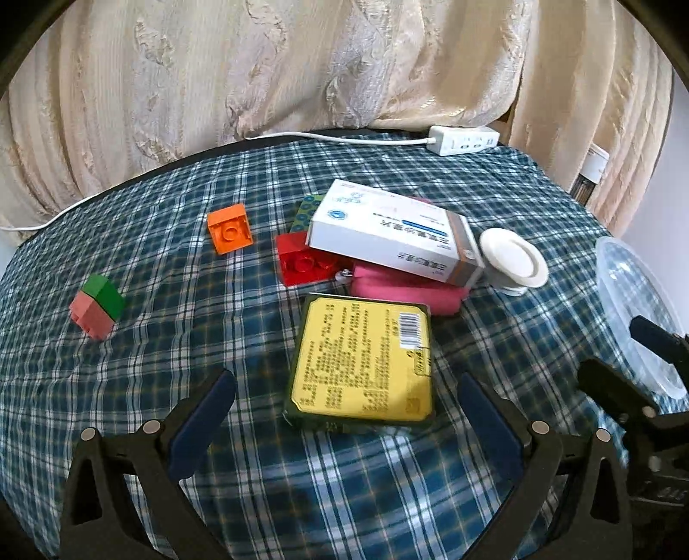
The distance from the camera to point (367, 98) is 31.5 centimetres.
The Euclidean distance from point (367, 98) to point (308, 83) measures 9.0 centimetres.
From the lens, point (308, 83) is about 29.2 centimetres away.
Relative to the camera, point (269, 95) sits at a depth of 30.9 centimetres.
